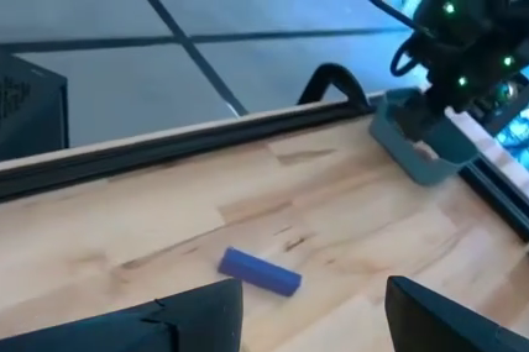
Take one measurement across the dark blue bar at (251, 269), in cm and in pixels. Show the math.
Real size ≈ 7.7 cm
Edge pixels: (221, 258), (299, 287)
Size in the image = √((299 - 221)² + (287 - 258)²) = 83 px
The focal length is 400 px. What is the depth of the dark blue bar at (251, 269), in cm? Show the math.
Depth = focal length · real size / size in the image = 400 · 7.7 / 83 = 37.1 cm
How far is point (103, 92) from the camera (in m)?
1.674
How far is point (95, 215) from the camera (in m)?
0.366
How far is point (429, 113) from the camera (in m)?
0.521
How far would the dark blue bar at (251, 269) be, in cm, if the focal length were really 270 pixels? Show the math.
Depth = focal length · real size / size in the image = 270 · 7.7 / 83 = 25.0 cm
